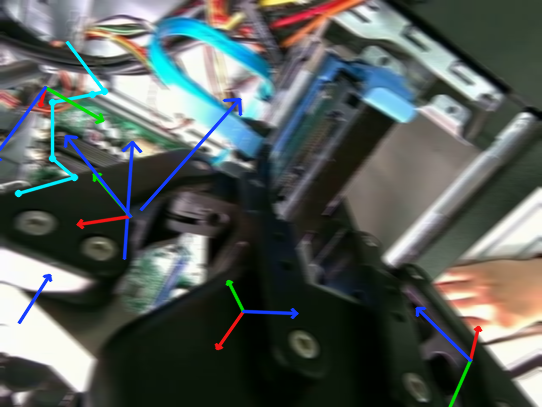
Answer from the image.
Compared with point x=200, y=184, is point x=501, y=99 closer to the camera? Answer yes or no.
no
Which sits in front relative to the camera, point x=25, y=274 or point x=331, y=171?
Point x=25, y=274.
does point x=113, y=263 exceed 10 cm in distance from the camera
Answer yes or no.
no
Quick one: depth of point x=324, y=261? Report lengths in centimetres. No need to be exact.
Approximately 13 cm.
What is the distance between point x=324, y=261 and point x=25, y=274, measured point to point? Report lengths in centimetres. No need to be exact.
The distance is about 9 cm.
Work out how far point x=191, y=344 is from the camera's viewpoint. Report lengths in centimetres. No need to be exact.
It's 6 cm away.
